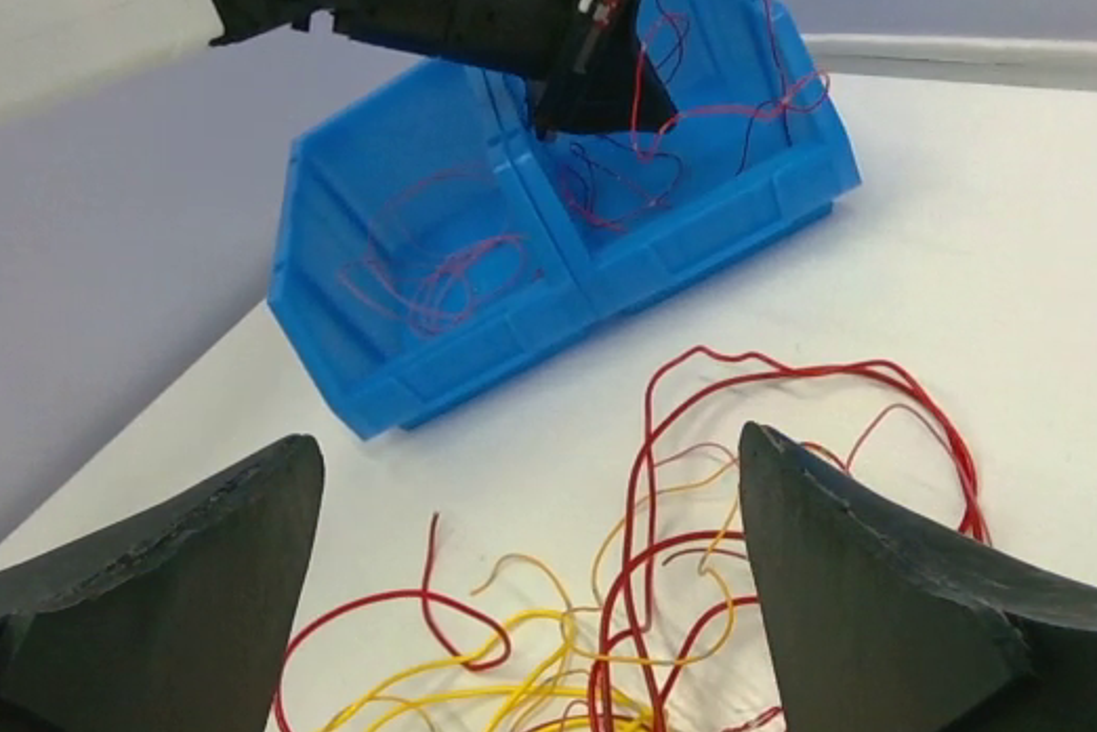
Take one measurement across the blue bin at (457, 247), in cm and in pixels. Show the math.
Real span ~ 30.4 cm
Opposite edges: (279, 317), (801, 46)
Span in the image = sqrt((801 - 279)**2 + (317 - 46)**2) = 588 px
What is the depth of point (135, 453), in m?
0.629
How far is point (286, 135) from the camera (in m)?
0.702
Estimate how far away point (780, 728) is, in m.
0.283
